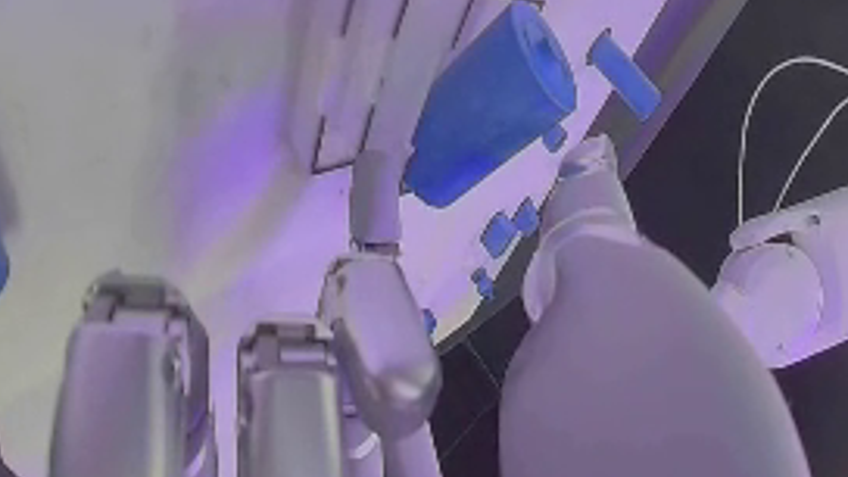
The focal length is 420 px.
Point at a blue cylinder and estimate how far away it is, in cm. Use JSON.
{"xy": [491, 101], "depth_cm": 11.5}
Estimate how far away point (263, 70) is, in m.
0.097
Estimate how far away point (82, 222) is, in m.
0.081
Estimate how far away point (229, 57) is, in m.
0.087
